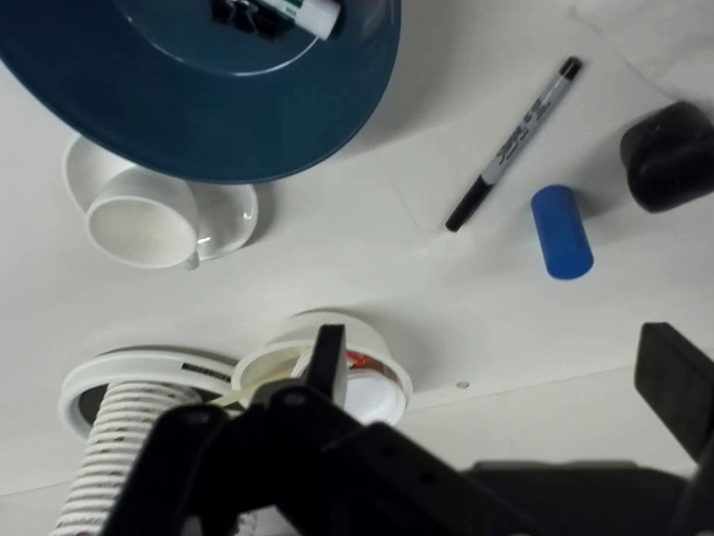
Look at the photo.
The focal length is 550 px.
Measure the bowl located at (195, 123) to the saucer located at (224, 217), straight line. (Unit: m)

0.091 m

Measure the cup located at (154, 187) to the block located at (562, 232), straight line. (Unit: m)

0.248 m

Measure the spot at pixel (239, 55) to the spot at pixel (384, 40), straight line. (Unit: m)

0.094 m

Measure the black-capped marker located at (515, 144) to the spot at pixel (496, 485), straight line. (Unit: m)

0.277 m

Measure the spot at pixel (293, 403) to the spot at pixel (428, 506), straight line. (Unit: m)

0.044 m

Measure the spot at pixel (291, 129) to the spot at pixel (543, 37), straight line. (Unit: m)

0.145 m

